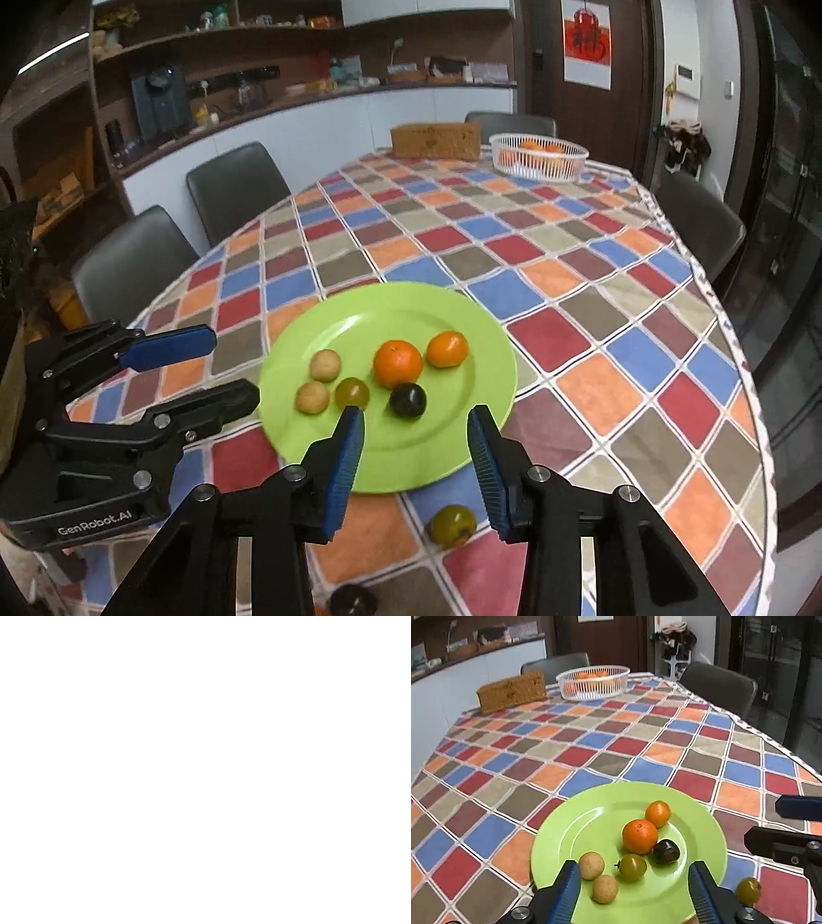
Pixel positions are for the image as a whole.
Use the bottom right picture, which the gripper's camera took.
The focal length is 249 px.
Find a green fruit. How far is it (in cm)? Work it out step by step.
Location: (632, 867)
Endpoints: (618, 868), (646, 868)
Apparent size = 646 - 618 = 28 px
Real size: about 2.8 cm
Depth = focal length * real size / apparent size = 249 * 2.8 / 28 = 24.9 cm
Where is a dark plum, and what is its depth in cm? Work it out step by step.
Location: (666, 852)
Endpoints: (666, 839), (666, 865)
Apparent size = 865 - 839 = 26 px
Real size: about 2.7 cm
Depth = focal length * real size / apparent size = 249 * 2.7 / 26 = 25.9 cm
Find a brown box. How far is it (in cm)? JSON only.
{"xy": [512, 690], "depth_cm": 73.3}
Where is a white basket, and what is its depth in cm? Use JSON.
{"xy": [593, 680], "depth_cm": 68.0}
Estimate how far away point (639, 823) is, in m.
0.268
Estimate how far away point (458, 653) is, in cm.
128.3
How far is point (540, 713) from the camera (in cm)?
67.9
